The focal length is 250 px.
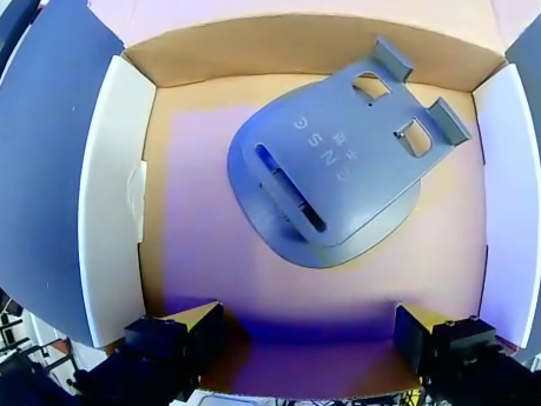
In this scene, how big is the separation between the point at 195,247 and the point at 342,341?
0.08 m

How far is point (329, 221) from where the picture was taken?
0.277ft

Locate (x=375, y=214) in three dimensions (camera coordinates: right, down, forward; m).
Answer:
(0.037, 0.004, 0.082)

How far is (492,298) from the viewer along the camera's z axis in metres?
0.08

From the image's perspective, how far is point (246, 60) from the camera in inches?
4.24

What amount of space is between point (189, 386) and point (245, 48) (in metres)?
0.14

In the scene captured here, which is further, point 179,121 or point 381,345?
point 179,121

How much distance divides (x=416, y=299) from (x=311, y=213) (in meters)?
0.07

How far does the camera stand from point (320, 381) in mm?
76

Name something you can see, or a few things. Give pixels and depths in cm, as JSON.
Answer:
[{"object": "cardboard box", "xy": [107, 200], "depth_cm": 10.5}, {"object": "metal phone stand", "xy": [325, 173], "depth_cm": 8.5}]

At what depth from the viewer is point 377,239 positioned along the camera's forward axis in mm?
97

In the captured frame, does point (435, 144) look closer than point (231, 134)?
Yes

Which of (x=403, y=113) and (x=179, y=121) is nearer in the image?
(x=403, y=113)

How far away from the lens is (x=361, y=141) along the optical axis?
0.09 metres

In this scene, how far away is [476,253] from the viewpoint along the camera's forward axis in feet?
0.30

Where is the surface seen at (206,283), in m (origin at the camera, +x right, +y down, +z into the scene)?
(-0.032, 0.038, 0.115)

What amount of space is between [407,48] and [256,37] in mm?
68

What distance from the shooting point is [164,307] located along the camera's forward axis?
117 mm
